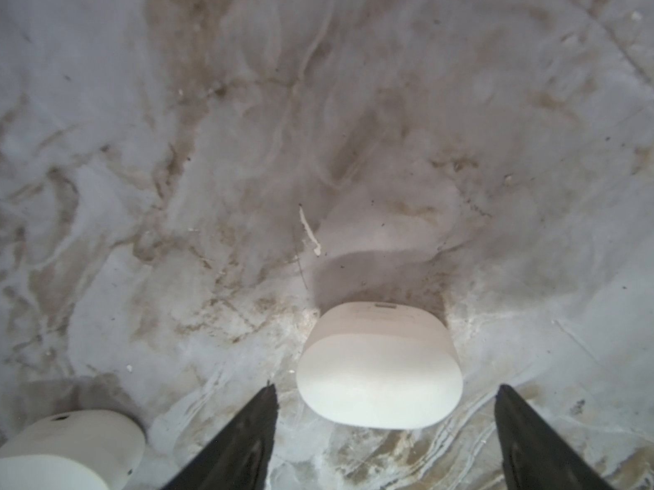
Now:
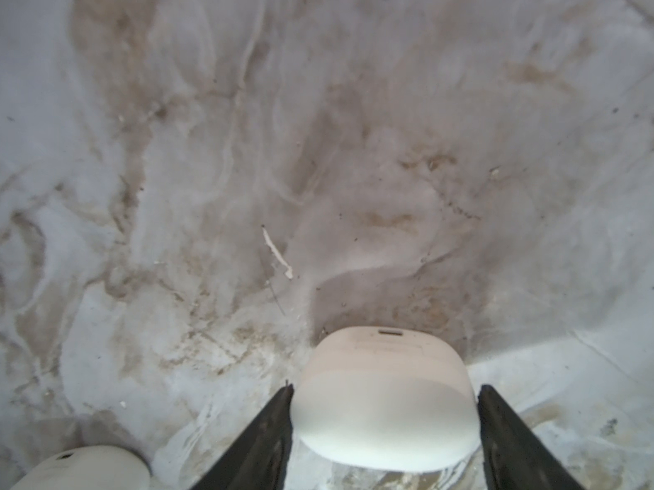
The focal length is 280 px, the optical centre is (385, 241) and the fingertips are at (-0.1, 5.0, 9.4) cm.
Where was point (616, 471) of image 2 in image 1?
[580, 447]
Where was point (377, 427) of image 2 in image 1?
[374, 387]
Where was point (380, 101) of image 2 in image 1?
[421, 107]
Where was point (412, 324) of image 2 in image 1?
[422, 305]
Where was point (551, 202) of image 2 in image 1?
[551, 208]
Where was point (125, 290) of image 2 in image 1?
[153, 254]
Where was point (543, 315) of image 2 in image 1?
[534, 305]
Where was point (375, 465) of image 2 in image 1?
[370, 424]
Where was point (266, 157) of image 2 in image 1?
[313, 143]
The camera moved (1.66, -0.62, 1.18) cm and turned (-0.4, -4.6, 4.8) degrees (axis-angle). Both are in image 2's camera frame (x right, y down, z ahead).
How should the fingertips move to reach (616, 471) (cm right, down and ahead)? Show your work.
Match in image 1: (580, 447)
Lens distortion: small
Corrected for the turn = (580, 447) rotated by (0.4, 4.6, -4.8) degrees = (632, 438)
Shift in y = 438 - 471 = -33 px
Pixels from centre = 438 - 241 = 197 px
Depth = (focal length * move down - pixels from centre * move ahead) / shift = (280 * (-0.62) - 197 * 1.18) / (-33) = (-173.6 - 232.46) / (-33) = -406.06 / (-33) = 12.3 cm
Right of the camera: about 10.2 cm
Down from the camera: about 9.5 cm
Offset = (right, down, depth) - fingertips = (10.2, 9.5, 12.3) - (-0.1, 5.0, 9.4) = (10.3, 4.5, 2.9) cm
Between the fingers? no
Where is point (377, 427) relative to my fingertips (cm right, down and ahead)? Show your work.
Match in image 1: (374, 387)
Lens distortion: small
Corrected for the turn = (374, 387) rotated by (0.4, 4.6, -4.8) degrees = (409, 384)
Shift in y = 384 - 427 = -43 px
Pixels from centre = 384 - 241 = 143 px
Depth = (focal length * move down - pixels from centre * move ahead) / shift = (280 * (-0.62) - 143 * 1.18) / (-43) = (-173.6 - 168.74) / (-43) = -342.34 / (-43) = 8.0 cm
Right of the camera: about -0.2 cm
Down from the camera: about 5.0 cm
Offset = (right, down, depth) - fingertips = (-0.2, 5.0, 8.0) - (-0.1, 5.0, 9.4) = (-0.1, 0.0, -1.4) cm
Between the fingers? yes
